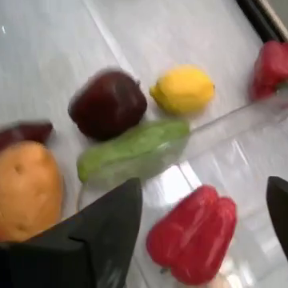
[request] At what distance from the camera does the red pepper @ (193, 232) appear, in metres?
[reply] 0.220
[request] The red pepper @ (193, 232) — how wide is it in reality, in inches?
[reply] 3.1
